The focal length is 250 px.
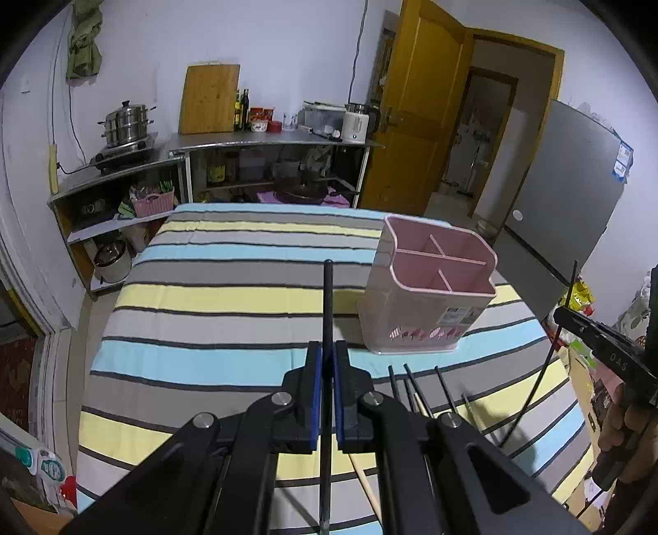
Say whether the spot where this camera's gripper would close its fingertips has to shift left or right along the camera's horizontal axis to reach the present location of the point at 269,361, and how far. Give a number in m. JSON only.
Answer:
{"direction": "left", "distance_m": 0.062}

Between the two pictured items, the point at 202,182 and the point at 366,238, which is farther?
the point at 202,182

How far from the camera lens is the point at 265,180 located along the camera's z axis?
4.792 feet

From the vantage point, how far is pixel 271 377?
25.7 centimetres

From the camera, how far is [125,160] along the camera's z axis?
745mm

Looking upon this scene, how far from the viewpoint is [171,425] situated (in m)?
0.191

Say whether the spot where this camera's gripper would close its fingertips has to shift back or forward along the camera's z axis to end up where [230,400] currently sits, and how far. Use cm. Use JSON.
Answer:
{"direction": "forward", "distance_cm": 9.7}

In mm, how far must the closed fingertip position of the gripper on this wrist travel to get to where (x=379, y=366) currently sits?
183

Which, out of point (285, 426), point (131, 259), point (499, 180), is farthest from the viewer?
point (499, 180)

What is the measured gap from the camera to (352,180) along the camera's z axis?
1.585 meters

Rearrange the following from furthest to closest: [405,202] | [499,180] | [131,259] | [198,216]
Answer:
[499,180] → [405,202] → [131,259] → [198,216]

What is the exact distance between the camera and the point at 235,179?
139.4cm

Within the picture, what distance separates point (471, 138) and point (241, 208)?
13.218ft

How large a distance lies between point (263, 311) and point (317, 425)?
0.853ft

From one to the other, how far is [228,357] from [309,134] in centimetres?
141.7

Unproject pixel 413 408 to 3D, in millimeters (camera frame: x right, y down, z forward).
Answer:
(99, 141, 249)

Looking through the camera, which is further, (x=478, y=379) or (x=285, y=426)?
(x=478, y=379)

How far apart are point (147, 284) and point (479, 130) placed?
449.2cm

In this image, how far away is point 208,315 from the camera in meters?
0.299

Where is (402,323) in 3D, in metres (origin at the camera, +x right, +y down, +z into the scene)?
(0.087, 0.045, 0.273)

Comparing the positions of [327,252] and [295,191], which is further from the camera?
[295,191]

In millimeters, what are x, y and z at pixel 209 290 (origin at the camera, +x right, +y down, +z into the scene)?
(-162, 10, 329)

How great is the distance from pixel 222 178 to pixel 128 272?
30.62 inches

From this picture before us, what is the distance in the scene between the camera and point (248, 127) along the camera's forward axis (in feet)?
4.088

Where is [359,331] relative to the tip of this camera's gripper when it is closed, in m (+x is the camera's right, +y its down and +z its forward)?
(0.045, 0.029, 0.197)

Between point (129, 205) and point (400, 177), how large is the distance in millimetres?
1772

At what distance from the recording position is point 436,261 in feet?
0.889
